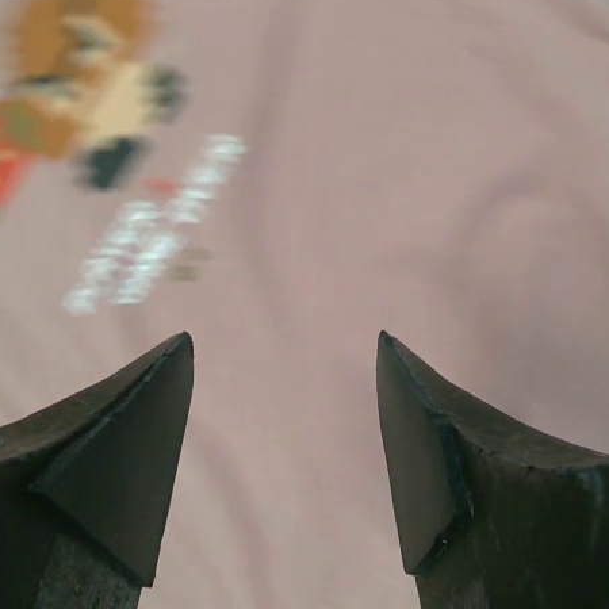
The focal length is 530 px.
### how much left or right till im lined up with the t-shirt at [274, 159]
(in mm) Reply in plain English.
Close to 11 mm left.

### how far forward along the approach axis is the t-shirt at [274, 159] relative to the finger tips
(in mm) Reply in plain English.
The t-shirt at [274, 159]: 150 mm.

